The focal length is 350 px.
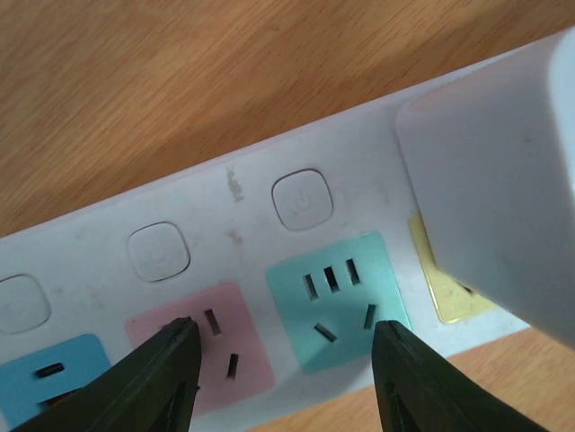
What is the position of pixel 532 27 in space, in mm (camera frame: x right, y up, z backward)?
(86, 64, -121)

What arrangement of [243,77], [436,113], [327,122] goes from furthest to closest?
[243,77], [327,122], [436,113]

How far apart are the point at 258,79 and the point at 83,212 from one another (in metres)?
0.069

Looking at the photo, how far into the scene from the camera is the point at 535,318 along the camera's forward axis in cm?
6.1

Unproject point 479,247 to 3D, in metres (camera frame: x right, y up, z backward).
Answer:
(0.040, -0.007, -0.072)

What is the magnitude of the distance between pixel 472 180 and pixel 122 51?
0.376 ft

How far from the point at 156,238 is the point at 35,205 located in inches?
2.38

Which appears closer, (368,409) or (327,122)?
(327,122)

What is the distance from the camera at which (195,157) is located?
0.122 meters

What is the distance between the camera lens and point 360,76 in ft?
0.397

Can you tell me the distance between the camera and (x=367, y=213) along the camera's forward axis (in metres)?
0.096

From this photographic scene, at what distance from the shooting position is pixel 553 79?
43 mm

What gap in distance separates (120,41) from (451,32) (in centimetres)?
11.3

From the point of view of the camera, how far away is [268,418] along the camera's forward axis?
102 mm

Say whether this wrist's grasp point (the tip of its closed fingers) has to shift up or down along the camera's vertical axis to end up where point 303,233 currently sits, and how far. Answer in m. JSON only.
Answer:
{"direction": "up", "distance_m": 0.028}

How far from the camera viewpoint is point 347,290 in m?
0.098

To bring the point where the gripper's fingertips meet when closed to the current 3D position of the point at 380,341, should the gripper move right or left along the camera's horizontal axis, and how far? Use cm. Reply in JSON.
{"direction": "right", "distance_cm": 2.4}

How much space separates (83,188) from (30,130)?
26 millimetres

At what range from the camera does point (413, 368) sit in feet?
0.231

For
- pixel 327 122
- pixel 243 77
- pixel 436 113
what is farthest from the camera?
pixel 243 77

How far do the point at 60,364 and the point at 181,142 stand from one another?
7.7cm

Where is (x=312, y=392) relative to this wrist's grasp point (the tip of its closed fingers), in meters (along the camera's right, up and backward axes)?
(0.007, -0.018, -0.006)

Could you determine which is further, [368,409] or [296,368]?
[368,409]

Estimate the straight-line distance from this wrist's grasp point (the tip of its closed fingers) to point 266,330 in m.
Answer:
0.007

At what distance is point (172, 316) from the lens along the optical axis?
9.8 centimetres

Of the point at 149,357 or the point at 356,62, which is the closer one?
the point at 149,357

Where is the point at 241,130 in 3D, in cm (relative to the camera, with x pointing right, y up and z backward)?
(-1.5, 2.9, -12.2)
